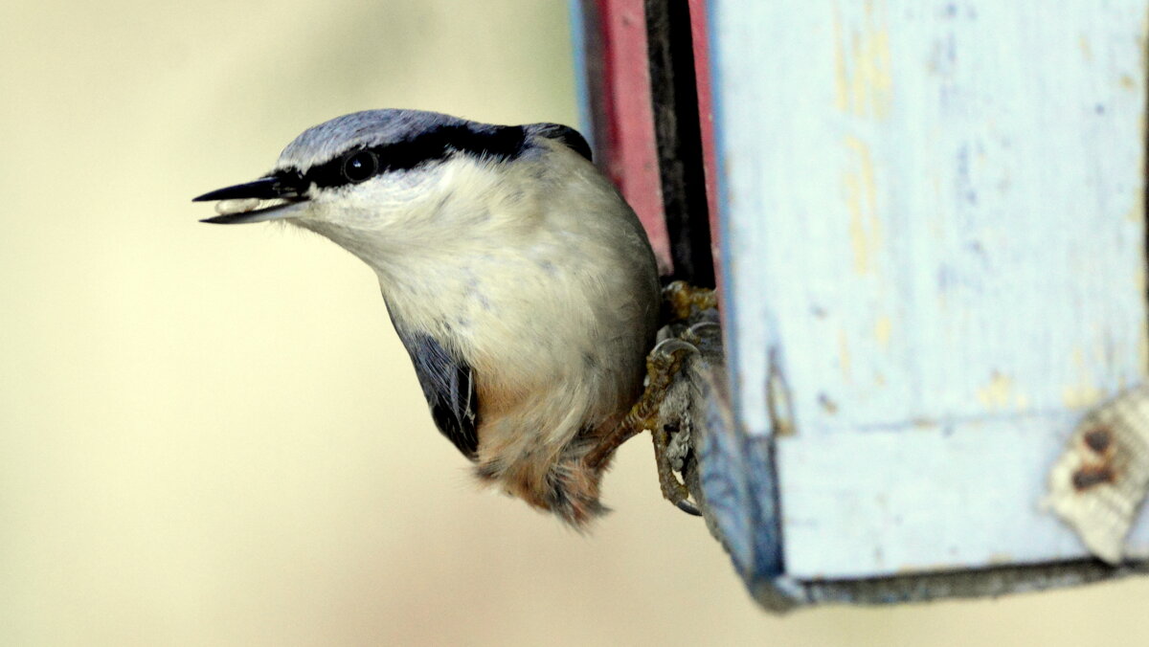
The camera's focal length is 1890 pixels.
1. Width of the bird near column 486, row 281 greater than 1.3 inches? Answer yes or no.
Yes.
